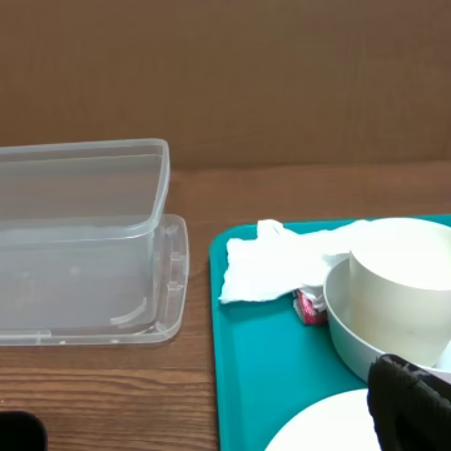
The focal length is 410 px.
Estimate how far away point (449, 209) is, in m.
0.460
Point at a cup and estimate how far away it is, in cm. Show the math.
Location: (421, 264)
Edges: (371, 343), (440, 225)
Span in the image = √((440 − 371)² + (343 − 225)²) = 137 px
Real span ≈ 8.8 cm
Depth = focal length × real span / span in the image = 410 × 8.8 / 137 = 26.3 cm
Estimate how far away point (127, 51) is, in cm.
54.6
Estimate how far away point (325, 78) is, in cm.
54.1
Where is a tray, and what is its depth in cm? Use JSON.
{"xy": [279, 367], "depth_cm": 29.0}
